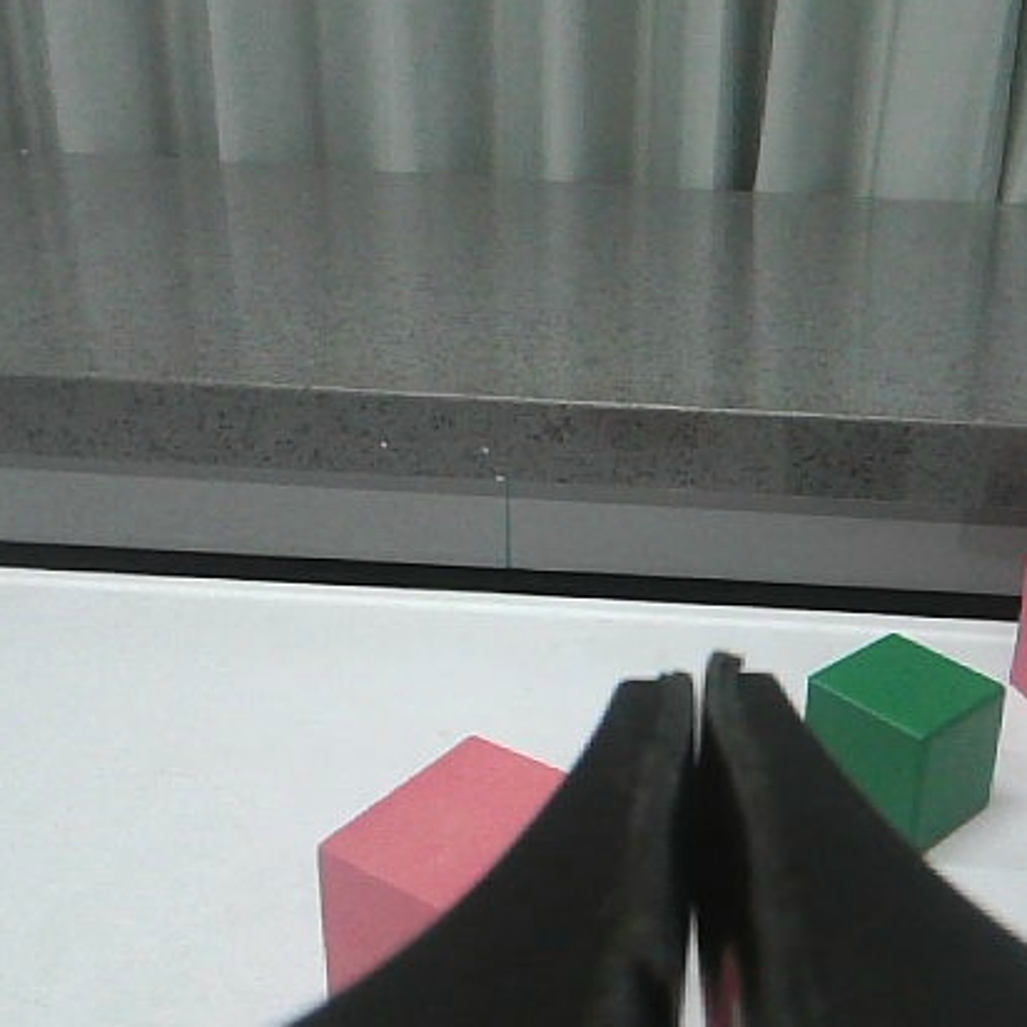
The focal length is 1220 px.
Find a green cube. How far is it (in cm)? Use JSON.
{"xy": [906, 716], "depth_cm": 39.5}
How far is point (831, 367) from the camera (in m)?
0.595
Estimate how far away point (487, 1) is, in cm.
112.8
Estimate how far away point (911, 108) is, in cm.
111.1
